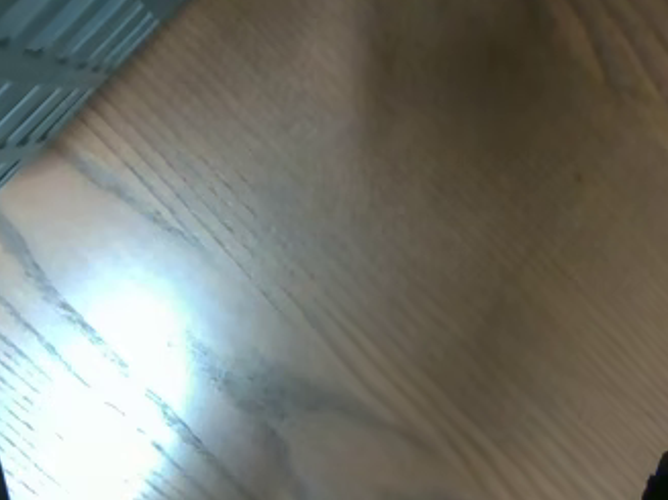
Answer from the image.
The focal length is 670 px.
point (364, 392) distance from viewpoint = 32.2 centimeters
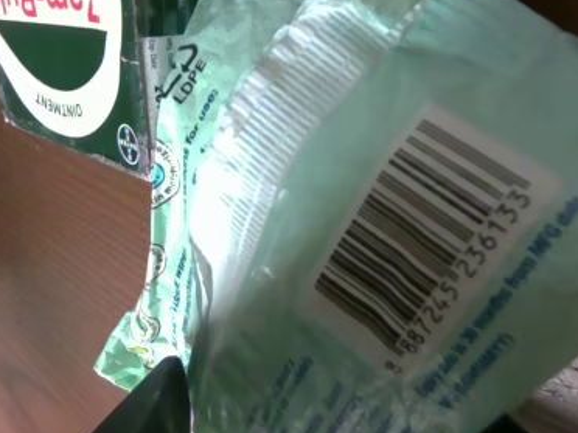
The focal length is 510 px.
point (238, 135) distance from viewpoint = 7.4 centimeters
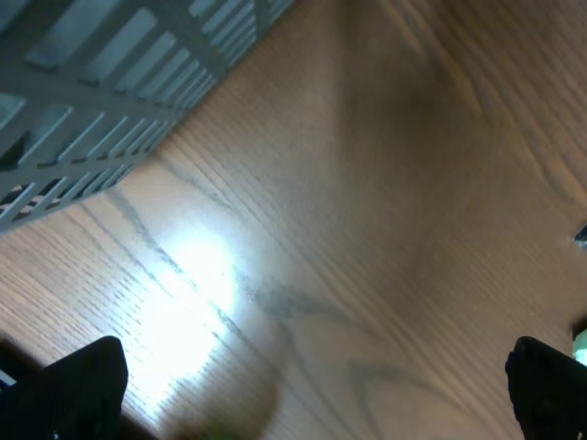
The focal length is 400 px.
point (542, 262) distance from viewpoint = 31.3 centimeters
